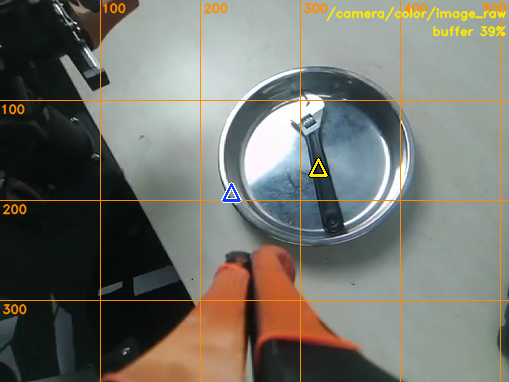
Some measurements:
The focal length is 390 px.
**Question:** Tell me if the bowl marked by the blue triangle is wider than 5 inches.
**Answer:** Yes

